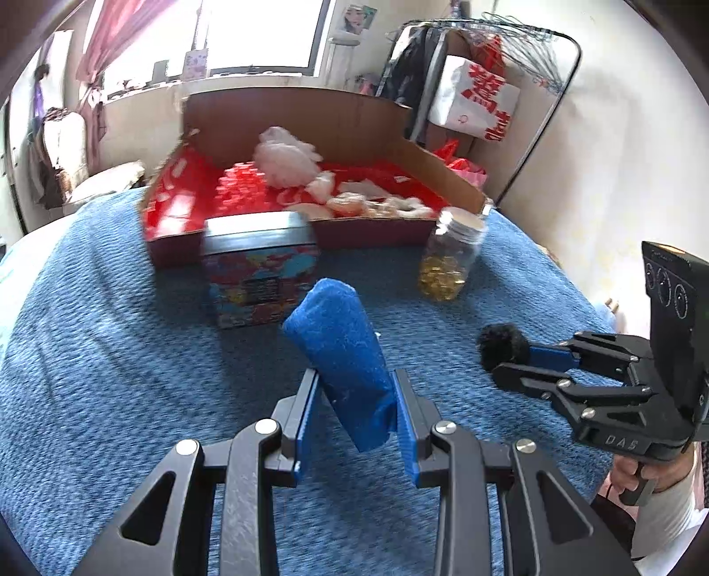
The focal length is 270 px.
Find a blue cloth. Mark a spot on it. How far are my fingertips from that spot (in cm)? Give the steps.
Where the fingertips would meet: pixel (354, 378), depth ~ 13.1 cm
Blue cloth: pixel (331, 328), depth ~ 11.9 cm
Forward = object depth - fingertip depth = 11.9 - 13.1 = -1.2 cm
Right of the fingertips ~ -1.0 cm
Down from the fingertips ~ -2.5 cm
Total distance = sqrt(forward**2 + right**2 + down**2) = sqrt((-1.2)**2 + (-1.0)**2 + (-2.5)**2) = 2.9 cm
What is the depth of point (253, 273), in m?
0.15
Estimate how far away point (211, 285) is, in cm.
14.4
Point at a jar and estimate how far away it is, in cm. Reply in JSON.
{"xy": [454, 244], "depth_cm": 20.6}
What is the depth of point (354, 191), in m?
0.34
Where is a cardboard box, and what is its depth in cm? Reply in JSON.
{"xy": [350, 129], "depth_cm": 39.2}
